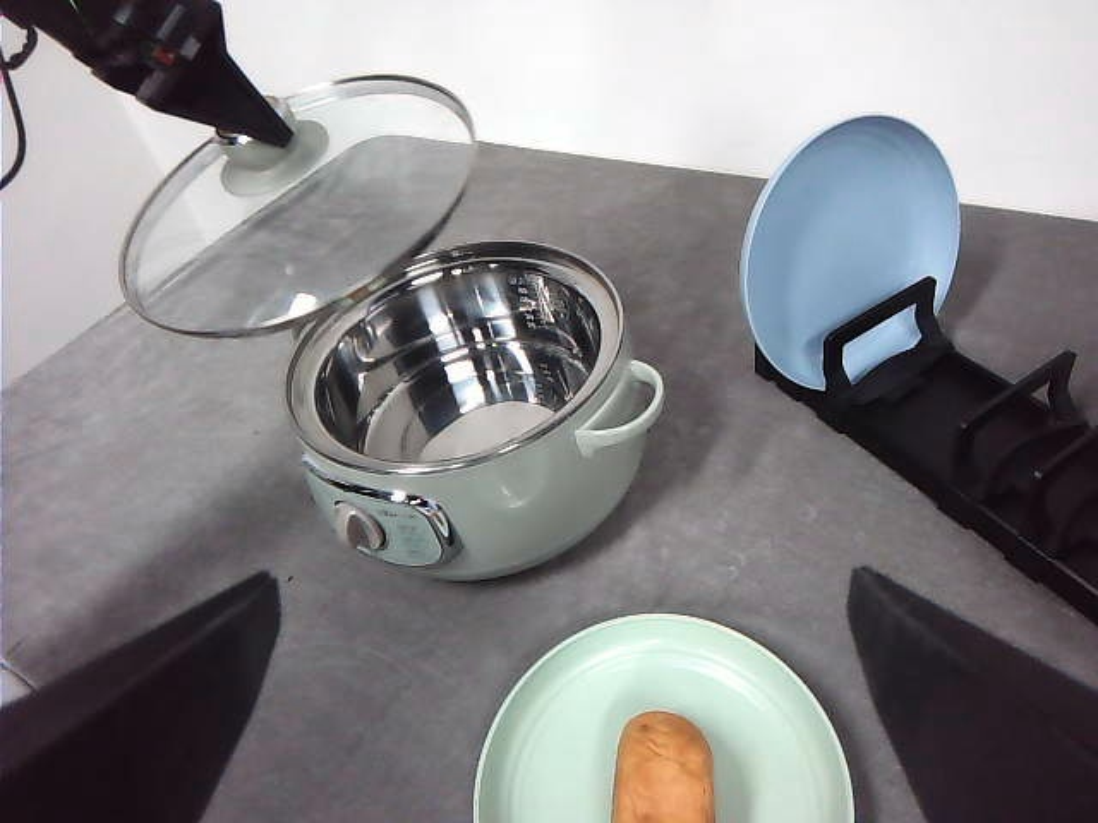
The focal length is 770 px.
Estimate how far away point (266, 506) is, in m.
0.64
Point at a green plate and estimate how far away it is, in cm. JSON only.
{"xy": [546, 739], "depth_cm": 45.9}
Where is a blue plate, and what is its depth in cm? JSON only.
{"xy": [850, 213], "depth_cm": 58.2}
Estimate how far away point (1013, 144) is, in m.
0.71
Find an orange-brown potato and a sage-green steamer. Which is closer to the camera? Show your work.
Orange-brown potato: at (668, 768), depth ≈ 39.9 cm
Sage-green steamer: at (501, 501), depth ≈ 47.6 cm
Compare the depths: 39.9 < 47.6
Answer: orange-brown potato
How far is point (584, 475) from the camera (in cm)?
49.6
